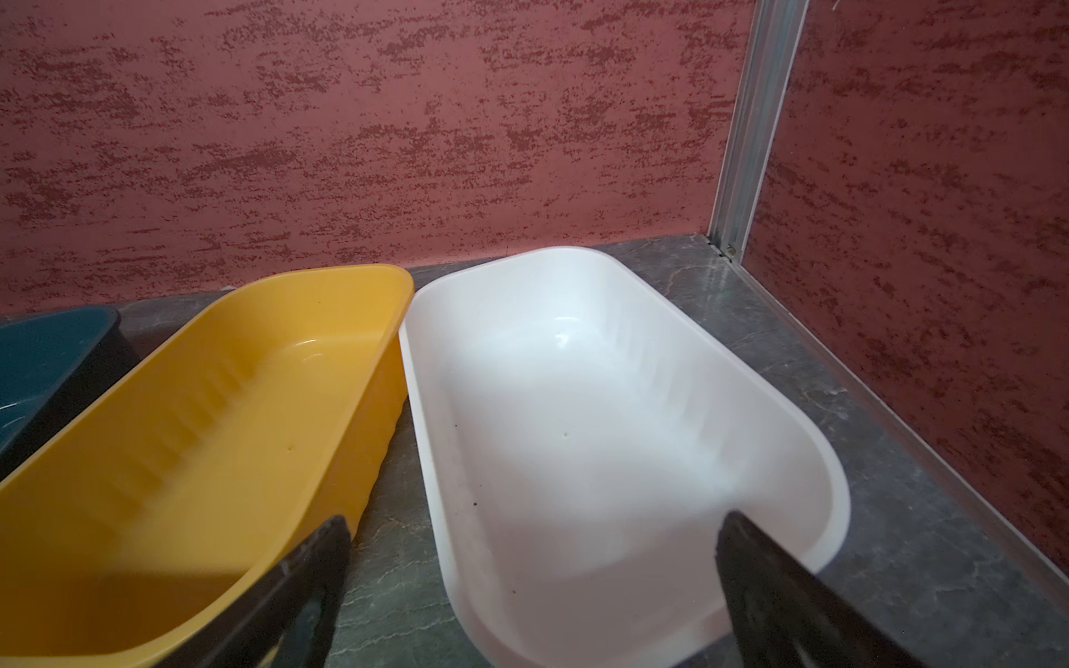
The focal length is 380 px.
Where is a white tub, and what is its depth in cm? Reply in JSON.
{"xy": [599, 430], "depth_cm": 25.1}
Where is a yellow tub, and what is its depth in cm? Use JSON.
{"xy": [231, 446], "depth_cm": 25.5}
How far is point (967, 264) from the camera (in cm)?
24.0
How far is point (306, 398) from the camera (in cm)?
28.6
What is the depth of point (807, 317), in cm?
38.3
